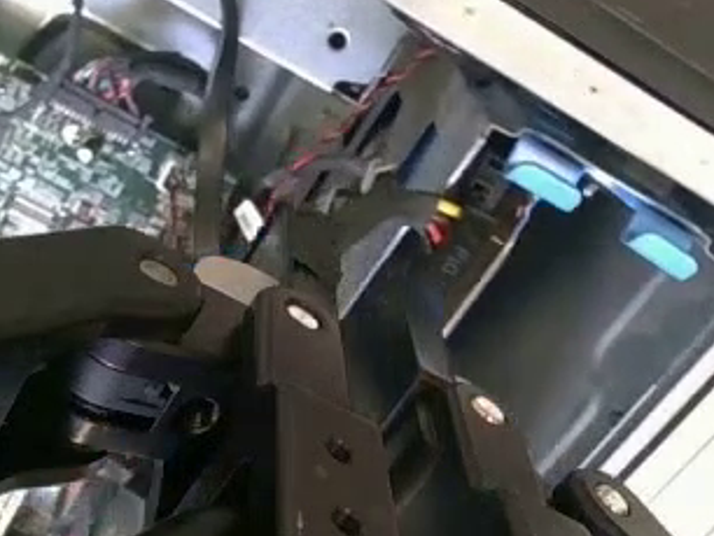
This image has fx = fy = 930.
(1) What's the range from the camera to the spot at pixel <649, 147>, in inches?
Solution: Around 7.1 inches.
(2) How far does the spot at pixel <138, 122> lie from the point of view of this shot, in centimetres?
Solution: Around 32.1 centimetres.
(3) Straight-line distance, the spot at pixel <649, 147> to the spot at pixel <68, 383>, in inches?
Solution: Around 4.8 inches.
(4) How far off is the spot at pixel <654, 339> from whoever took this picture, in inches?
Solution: Around 9.1 inches.
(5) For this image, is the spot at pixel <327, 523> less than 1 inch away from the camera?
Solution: No.
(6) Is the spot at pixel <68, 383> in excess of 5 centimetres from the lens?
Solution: Yes.
